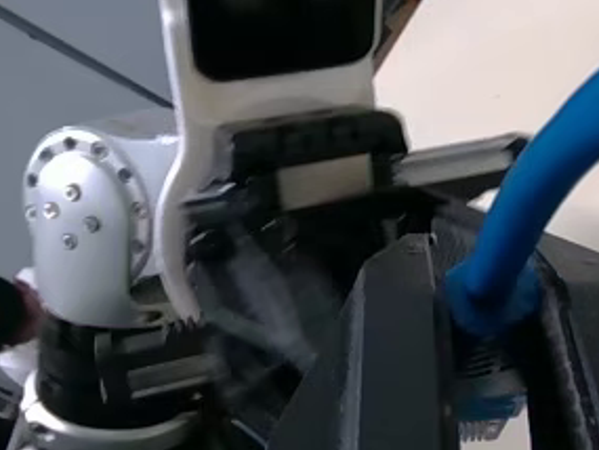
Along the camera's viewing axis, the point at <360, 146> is 16.8 cm out.
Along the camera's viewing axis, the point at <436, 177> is 17.8 cm out.
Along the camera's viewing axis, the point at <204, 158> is 18.0 cm out.
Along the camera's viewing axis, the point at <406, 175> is 17.7 cm out.
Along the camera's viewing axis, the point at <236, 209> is 16.2 cm out.
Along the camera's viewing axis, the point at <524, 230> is 6.8 cm out.
